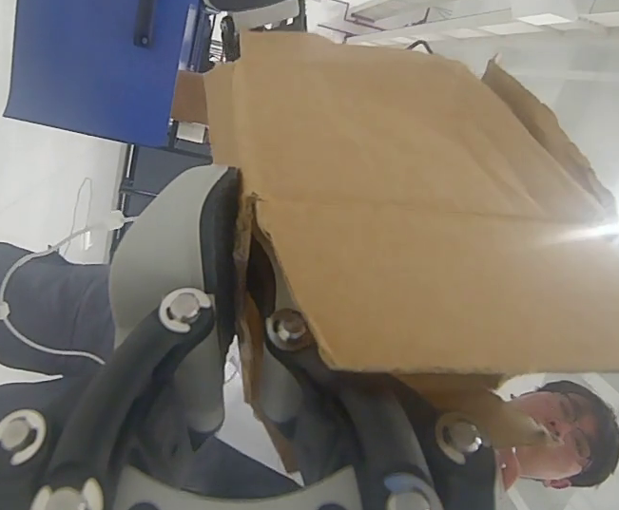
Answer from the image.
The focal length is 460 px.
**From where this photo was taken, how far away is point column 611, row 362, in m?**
0.091

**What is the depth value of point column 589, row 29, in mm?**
5646

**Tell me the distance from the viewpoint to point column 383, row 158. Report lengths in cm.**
11.7

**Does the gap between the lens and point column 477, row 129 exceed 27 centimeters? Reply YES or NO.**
NO

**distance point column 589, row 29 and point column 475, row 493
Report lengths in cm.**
708.6

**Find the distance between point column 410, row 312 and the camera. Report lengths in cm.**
9.0

